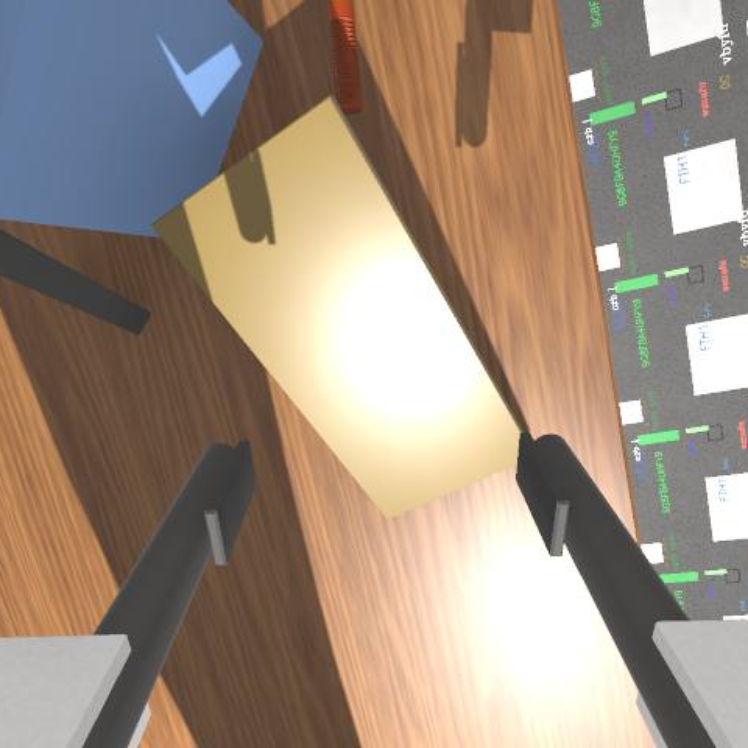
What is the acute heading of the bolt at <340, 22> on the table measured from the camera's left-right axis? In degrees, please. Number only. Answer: 85
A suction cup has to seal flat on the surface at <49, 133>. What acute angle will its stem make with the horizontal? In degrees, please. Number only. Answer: 0
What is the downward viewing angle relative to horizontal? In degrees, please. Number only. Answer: 74
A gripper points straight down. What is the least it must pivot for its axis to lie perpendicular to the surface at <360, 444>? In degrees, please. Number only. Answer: 20
